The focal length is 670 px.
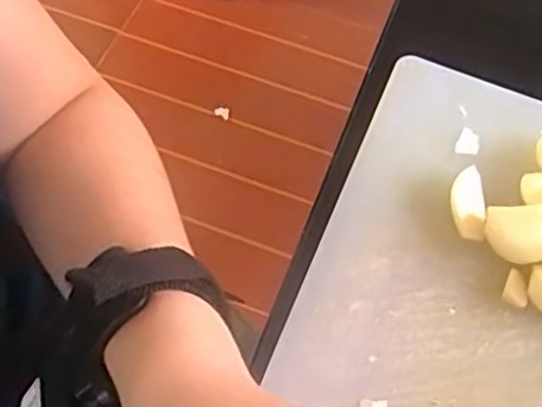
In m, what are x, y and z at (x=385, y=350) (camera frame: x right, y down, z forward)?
(0.043, 0.054, 0.253)

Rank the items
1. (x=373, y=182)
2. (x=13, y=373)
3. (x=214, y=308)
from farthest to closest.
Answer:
(x=13, y=373)
(x=373, y=182)
(x=214, y=308)

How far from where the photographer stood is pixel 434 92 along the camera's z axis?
30.1 centimetres

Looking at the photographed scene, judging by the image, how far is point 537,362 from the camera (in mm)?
252

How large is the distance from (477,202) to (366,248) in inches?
1.91

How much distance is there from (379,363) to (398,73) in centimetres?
13.4

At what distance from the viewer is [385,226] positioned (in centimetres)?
27.5

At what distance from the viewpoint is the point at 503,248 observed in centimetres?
26.5

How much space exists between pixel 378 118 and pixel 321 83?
96.0 cm

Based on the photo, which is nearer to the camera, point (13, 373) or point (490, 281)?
point (490, 281)

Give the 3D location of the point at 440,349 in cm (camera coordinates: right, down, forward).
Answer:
(6.4, 5.4, 25.3)

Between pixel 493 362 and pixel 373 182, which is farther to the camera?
pixel 373 182

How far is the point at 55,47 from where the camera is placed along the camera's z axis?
331 mm

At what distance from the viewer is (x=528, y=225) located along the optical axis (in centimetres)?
25.9

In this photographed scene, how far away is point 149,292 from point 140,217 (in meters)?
0.047

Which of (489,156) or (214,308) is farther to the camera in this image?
(489,156)

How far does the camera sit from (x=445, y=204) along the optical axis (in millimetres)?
276

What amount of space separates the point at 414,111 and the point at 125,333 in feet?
0.510

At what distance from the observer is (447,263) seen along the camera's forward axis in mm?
268

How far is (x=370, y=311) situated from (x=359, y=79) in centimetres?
102.4

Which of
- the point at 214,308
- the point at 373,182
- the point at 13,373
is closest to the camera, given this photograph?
the point at 214,308

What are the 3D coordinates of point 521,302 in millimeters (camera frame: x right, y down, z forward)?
(96, 38, 256)

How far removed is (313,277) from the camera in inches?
10.43
